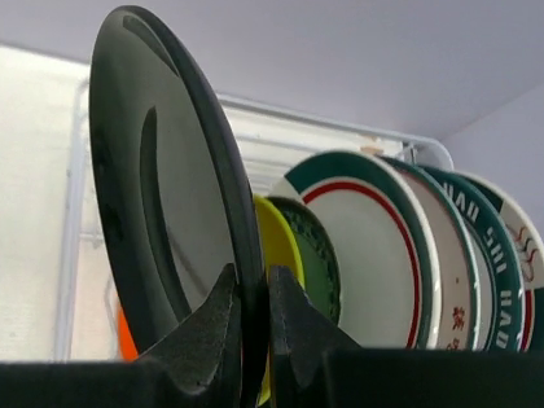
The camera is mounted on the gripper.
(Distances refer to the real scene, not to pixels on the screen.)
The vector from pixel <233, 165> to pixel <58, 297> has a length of 30.6 centimetres.
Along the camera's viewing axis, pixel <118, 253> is 22.9 centimetres out.
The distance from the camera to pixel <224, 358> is 8.1 centimetres.
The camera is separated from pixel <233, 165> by 11.7 centimetres.
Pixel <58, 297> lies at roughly 37.3 centimetres from the camera.
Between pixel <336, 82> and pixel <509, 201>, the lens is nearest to pixel <509, 201>.
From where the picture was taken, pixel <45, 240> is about 38.1 centimetres away.
